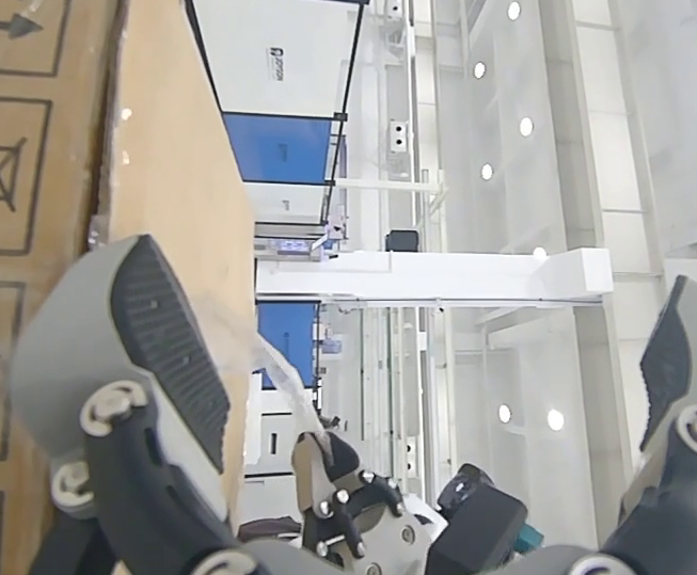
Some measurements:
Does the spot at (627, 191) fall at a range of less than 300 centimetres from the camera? No.
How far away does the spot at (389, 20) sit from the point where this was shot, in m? 6.477 metres.
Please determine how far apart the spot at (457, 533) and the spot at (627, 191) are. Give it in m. 4.888 metres.
